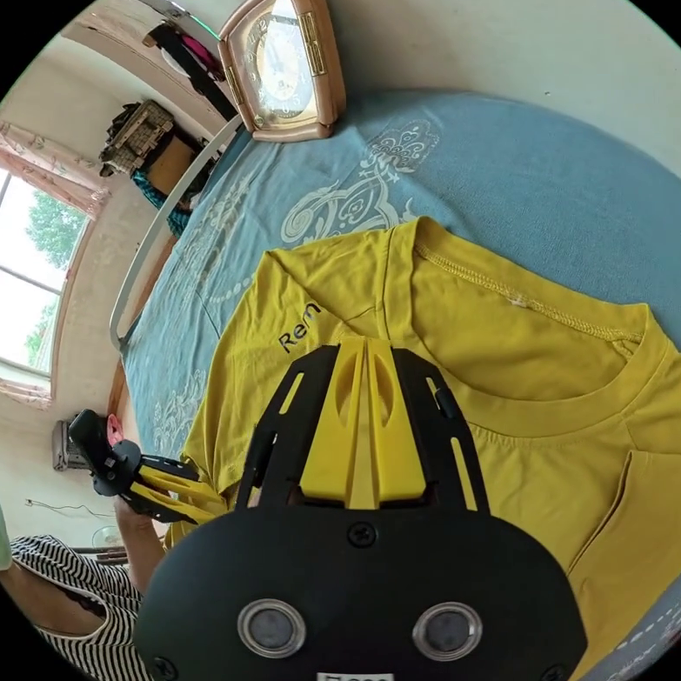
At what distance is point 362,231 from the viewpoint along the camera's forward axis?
0.268 metres

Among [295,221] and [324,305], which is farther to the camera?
[295,221]

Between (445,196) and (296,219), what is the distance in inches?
8.81

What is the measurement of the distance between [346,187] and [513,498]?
0.406 meters

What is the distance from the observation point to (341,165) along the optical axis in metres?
0.334

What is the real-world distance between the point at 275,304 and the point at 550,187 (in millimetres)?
349

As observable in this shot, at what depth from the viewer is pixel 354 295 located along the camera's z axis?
0.253 m

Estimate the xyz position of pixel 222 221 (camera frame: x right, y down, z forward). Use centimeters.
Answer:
(-28.2, -27.7, 50.4)

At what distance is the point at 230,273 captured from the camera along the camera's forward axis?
0.412m

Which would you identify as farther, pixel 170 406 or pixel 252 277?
pixel 170 406

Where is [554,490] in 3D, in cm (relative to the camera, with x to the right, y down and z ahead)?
(16.1, 11.5, 11.8)

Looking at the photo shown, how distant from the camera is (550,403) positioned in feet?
0.448

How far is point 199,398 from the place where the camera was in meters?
0.379

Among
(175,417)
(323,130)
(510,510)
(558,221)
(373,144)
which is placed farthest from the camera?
(175,417)

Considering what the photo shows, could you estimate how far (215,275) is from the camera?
444 mm

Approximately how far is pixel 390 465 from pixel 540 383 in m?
0.160

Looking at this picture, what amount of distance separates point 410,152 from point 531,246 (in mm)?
211

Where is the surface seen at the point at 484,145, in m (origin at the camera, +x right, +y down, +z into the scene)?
(0.168, -0.243, 0.210)

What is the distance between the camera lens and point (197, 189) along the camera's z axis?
153.8cm

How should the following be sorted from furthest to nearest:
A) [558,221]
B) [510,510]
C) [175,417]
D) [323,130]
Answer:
[175,417] > [323,130] > [558,221] > [510,510]

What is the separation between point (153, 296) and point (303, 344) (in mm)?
698

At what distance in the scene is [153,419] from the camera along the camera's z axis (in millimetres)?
478

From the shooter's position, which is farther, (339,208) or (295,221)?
(295,221)
